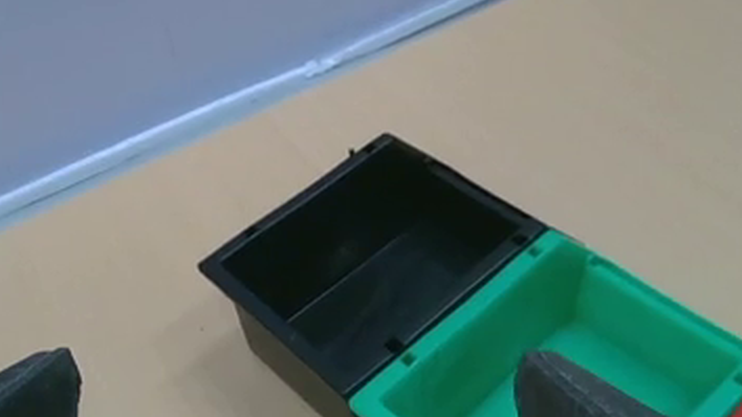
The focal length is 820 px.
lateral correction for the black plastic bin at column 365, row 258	Right.
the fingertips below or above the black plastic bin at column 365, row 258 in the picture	Below.
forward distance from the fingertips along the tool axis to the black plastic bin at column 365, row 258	253 mm.
